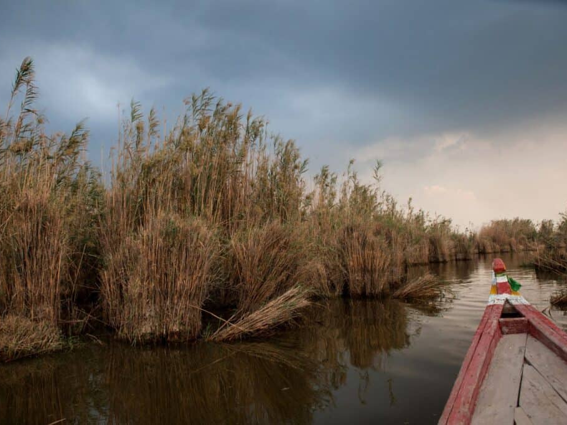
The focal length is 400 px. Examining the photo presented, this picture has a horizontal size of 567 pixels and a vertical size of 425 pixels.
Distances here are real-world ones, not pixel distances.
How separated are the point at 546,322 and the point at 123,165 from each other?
20.7ft

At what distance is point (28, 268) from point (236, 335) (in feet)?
8.97

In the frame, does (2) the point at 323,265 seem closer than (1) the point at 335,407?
No

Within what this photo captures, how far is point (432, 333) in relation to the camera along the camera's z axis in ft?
18.5

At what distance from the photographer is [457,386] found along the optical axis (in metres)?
2.63

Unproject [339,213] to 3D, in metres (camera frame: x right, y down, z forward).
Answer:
(1.43, 0.03, 10.33)

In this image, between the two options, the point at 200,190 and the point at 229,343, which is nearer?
the point at 229,343

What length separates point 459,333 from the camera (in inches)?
219

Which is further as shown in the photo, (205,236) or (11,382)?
(205,236)

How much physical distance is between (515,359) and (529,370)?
231 millimetres

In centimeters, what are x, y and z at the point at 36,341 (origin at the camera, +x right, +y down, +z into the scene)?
(-290, 151, 470)

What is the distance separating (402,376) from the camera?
404 cm

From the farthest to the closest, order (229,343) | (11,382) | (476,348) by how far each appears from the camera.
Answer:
(229,343), (11,382), (476,348)

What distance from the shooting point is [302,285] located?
6.40 meters

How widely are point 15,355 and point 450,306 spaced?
22.4 feet

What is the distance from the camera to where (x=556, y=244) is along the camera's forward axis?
40.2 feet

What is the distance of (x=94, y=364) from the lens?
180 inches

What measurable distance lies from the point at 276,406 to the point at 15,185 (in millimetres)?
4536

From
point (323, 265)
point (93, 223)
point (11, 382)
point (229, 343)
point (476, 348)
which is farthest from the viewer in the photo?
point (323, 265)

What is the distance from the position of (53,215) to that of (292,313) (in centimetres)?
372

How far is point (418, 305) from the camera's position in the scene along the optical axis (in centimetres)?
787

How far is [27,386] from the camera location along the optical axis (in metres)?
3.91

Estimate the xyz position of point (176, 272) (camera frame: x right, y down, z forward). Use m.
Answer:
(-1.41, 0.78, 5.27)
